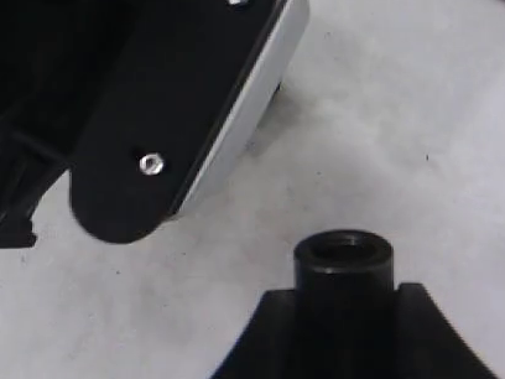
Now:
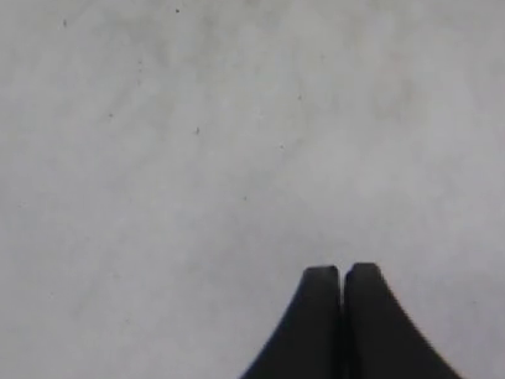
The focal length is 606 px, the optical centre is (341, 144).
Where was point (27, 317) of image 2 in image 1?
out of view
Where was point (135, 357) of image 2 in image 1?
out of view
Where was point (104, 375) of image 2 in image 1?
out of view
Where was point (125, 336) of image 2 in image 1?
out of view
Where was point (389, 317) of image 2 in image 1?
on the gripper
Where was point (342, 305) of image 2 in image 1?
on the gripper
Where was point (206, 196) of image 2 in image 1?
out of view
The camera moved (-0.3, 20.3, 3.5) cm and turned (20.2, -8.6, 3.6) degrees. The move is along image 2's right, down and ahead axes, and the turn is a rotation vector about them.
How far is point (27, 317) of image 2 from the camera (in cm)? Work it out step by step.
Same point in image 1: out of view, so can't triangulate
Estimated depth ≈ 18.8 cm
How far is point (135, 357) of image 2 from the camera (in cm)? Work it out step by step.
Same point in image 1: out of view, so can't triangulate
Estimated depth ≈ 17.2 cm
